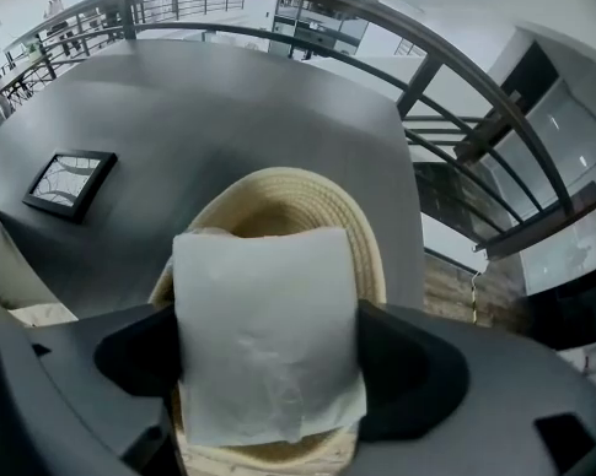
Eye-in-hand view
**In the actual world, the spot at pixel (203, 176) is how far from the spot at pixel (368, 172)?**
roughly 27.1 centimeters

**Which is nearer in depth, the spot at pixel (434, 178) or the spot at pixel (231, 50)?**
the spot at pixel (231, 50)

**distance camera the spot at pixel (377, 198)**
roughly 29.2 centimeters

